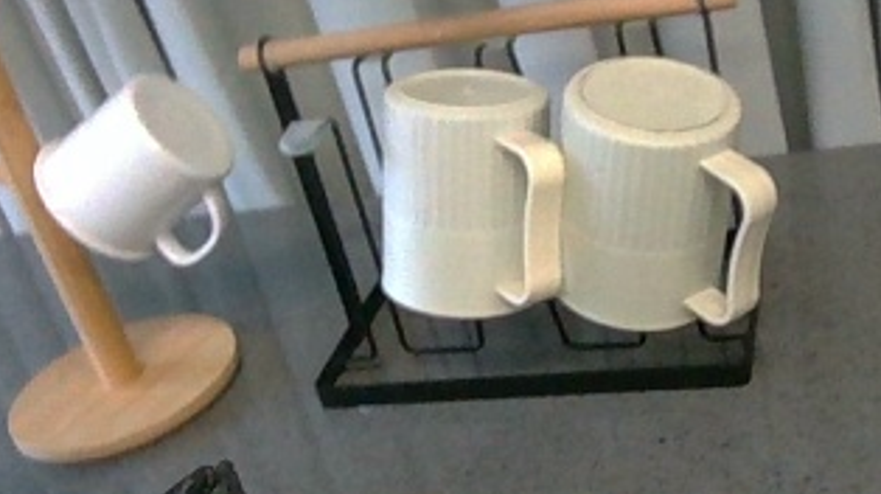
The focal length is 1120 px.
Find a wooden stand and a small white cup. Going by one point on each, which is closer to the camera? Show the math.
Wooden stand: pixel (127, 388), depth ≈ 61.5 cm
Small white cup: pixel (152, 158), depth ≈ 53.1 cm
Compare the depths: 53.1 < 61.5
Answer: small white cup
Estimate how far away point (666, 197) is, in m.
0.456
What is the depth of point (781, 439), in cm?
49.2
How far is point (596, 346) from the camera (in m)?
0.573
